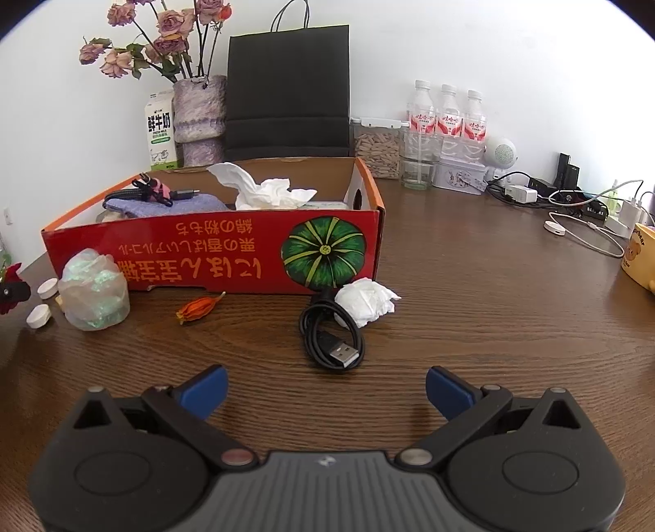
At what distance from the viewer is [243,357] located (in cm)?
18.3

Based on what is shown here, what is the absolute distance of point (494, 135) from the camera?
0.564 meters

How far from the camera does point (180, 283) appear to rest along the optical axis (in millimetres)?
230

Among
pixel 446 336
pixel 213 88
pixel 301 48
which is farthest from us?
pixel 213 88

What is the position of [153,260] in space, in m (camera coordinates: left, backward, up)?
(0.141, -0.216, 0.028)

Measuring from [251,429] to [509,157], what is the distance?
71.5 centimetres

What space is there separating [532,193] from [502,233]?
26.9 centimetres

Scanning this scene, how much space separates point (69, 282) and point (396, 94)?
69.0 cm

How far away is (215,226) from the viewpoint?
0.200m

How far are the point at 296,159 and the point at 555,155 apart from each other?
0.696 m

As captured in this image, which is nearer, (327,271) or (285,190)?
(327,271)

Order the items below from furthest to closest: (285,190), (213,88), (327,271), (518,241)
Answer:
1. (213,88)
2. (518,241)
3. (285,190)
4. (327,271)

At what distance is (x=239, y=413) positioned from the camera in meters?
0.149

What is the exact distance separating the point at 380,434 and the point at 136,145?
3.030 feet

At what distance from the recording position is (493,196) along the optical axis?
0.535m

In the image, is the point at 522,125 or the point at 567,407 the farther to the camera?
the point at 522,125

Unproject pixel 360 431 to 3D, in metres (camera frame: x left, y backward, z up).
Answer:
(-0.016, -0.143, -0.069)

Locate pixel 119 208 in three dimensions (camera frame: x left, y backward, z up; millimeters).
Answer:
(196, -228, 81)

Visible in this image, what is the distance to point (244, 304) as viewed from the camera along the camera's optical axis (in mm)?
227

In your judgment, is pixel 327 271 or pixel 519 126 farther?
pixel 519 126

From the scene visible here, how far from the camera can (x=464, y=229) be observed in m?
0.371

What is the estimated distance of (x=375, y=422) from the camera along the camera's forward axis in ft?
0.481

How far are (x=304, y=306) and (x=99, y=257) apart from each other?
16.4cm
